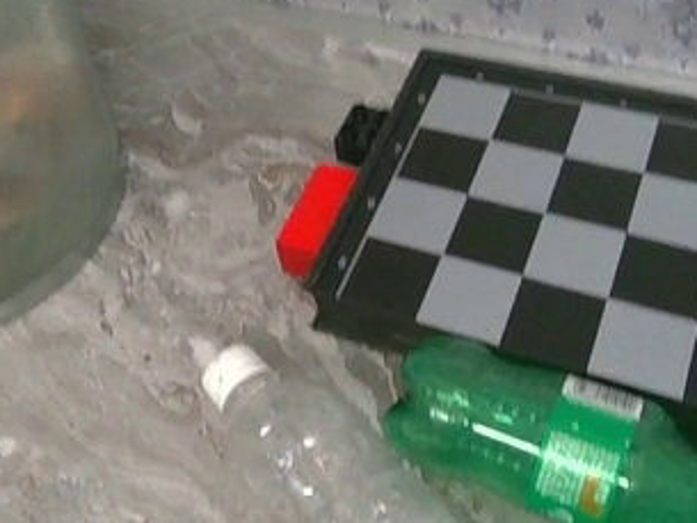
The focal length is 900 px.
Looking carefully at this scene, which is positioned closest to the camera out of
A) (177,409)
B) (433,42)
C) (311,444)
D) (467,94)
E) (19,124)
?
(311,444)

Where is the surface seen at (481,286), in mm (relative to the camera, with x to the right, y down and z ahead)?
(62, 12, 435)

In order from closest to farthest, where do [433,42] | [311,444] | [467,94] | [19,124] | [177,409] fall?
[311,444], [19,124], [177,409], [467,94], [433,42]

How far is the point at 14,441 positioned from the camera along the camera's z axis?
45.4 centimetres

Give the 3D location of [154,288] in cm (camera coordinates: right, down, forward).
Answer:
(-11.1, 1.5, 50.1)

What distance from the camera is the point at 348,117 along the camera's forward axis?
1.761 ft

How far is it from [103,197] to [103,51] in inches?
6.41

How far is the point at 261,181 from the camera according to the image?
1.774 ft

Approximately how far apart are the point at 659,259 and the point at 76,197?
0.302m

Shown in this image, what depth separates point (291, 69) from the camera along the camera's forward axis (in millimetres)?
596

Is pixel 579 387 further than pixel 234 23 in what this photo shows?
No

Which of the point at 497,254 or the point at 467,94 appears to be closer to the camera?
the point at 497,254

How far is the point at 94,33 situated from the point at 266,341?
0.304m

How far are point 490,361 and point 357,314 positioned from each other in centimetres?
7.4

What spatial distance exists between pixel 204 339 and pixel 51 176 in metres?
0.119

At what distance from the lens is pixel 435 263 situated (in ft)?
1.460

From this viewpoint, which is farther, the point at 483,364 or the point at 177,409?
the point at 177,409

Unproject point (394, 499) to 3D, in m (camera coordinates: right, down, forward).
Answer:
(0.018, 0.095, 0.366)

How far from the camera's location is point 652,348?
1.340ft

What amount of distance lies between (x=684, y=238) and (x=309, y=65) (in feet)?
0.893

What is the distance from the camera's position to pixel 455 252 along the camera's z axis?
44.8 centimetres

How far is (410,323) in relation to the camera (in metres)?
0.429

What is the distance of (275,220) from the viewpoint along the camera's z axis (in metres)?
0.522
